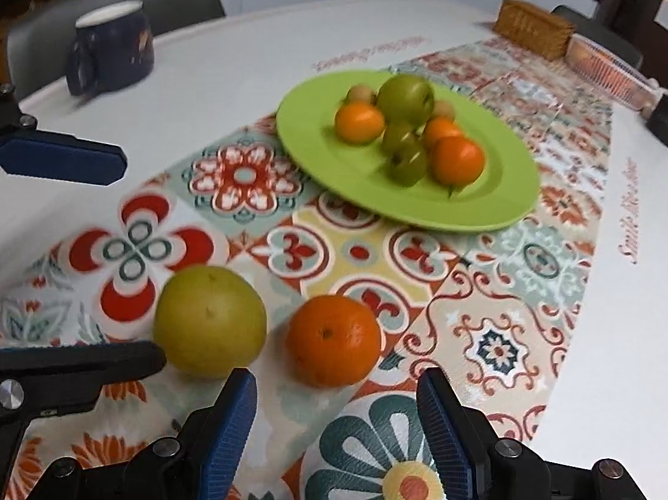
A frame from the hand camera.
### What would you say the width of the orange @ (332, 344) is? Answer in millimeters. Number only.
40

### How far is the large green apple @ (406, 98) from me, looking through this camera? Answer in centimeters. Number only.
27.1

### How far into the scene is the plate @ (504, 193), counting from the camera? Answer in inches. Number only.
10.0

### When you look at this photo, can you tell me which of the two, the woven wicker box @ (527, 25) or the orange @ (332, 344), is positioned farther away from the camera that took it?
woven wicker box

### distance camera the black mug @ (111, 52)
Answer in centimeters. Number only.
27.1

